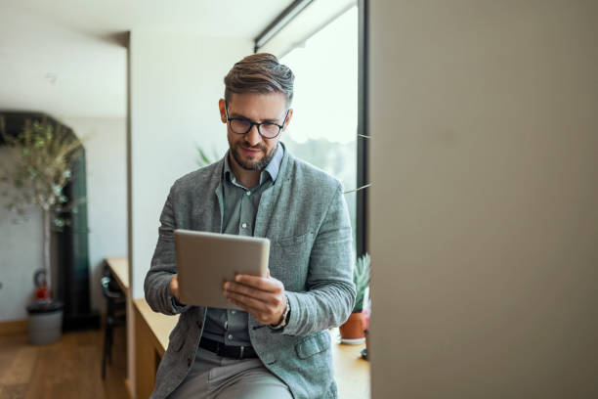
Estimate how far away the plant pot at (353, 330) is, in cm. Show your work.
Opposite edges: (352, 313), (352, 344)
Real size: about 15.2 cm
Apparent size = 344 - 313 = 31 px
Focal length: about 480 px
Depth = focal length * real size / apparent size = 480 * 15.2 / 31 = 235.4 cm
